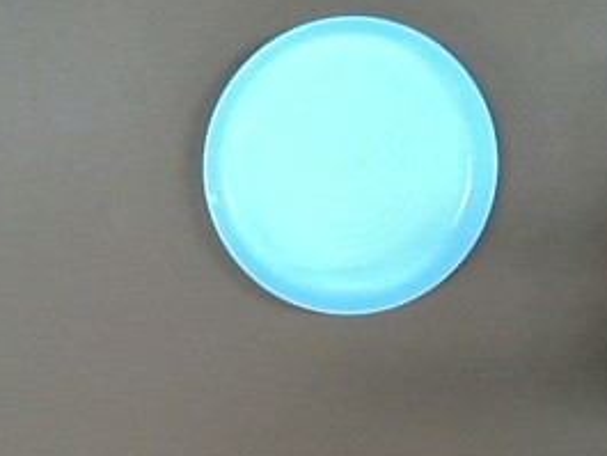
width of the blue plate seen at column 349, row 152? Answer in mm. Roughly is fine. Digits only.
185
